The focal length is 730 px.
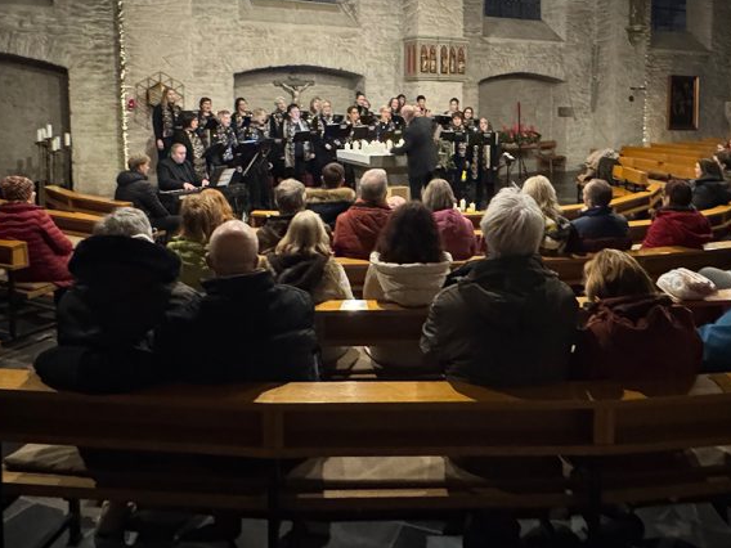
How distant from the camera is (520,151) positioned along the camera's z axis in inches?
538

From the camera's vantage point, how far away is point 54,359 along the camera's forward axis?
2430 mm

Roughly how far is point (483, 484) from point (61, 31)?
37.2 feet

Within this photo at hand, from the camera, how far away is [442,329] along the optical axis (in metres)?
2.52

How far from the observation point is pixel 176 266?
2543mm

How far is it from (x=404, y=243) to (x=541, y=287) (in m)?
1.19

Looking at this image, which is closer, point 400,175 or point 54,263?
point 54,263

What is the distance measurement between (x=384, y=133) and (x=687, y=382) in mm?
9334

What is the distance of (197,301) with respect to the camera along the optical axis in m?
2.55

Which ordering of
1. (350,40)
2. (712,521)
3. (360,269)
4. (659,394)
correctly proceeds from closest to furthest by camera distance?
(659,394)
(712,521)
(360,269)
(350,40)

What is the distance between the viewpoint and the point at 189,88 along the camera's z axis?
39.9 feet

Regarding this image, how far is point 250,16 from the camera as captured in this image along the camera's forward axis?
42.9 ft

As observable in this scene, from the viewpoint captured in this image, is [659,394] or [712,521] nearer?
[659,394]

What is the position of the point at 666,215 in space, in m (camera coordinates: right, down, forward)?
(2.02, -0.40, 4.85)

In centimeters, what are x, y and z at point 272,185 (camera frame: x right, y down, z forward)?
(-137, -132, 1082)

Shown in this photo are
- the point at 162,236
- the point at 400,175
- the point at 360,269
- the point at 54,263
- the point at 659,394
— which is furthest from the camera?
the point at 400,175

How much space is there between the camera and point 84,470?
262 cm

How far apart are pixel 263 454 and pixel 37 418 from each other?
0.77 m

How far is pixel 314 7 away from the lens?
13.8 meters

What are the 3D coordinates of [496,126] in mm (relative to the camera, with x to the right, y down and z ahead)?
(3002, -3394, 16519)

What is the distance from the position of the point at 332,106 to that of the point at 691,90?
1001cm

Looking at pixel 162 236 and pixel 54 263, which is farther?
pixel 162 236

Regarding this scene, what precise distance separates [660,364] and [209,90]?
1131cm
